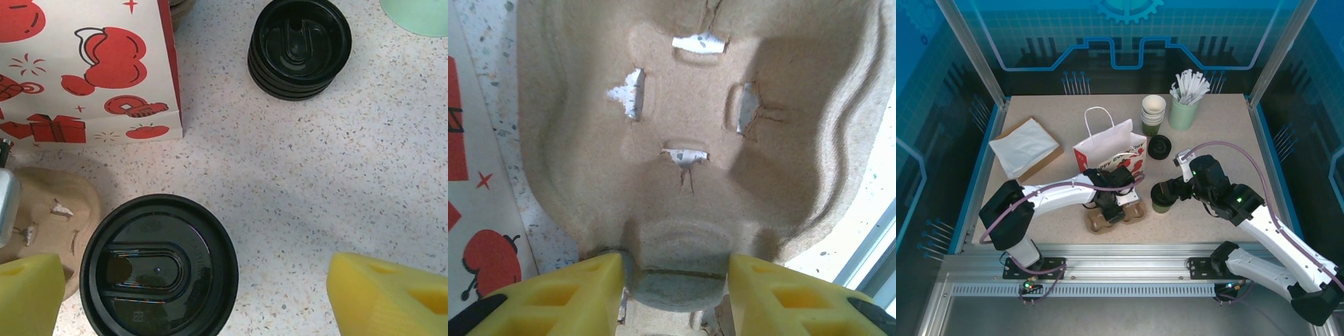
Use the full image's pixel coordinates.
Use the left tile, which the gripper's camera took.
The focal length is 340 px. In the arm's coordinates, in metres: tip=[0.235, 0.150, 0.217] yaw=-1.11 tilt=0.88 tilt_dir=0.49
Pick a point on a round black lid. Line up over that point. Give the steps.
Round black lid: pixel (159, 270)
Where the gripper would land: (200, 281)
Offset right in the picture ≈ -0.023 m
Offset up in the picture ≈ 0.006 m
Picture right, in the arm's axes = (cos(yaw), sin(yaw)) = (cos(-1.11), sin(-1.11)) = (0.445, -0.896)
Picture up, in the arm's axes = (-sin(yaw), cos(yaw)) = (0.896, 0.445)
Move = offset right × picture right + offset up × picture up = -0.023 × (0.445, -0.896) + 0.006 × (0.896, 0.445) = (-0.005, 0.023) m
Target = tip + move = (0.235, 0.150) + (-0.005, 0.023) = (0.230, 0.173) m
Distance to move = √((-0.005)² + 0.023²) = 0.024 m
Lined up already (within 0.02 m)? 0.024 ≥ 0.02, so no
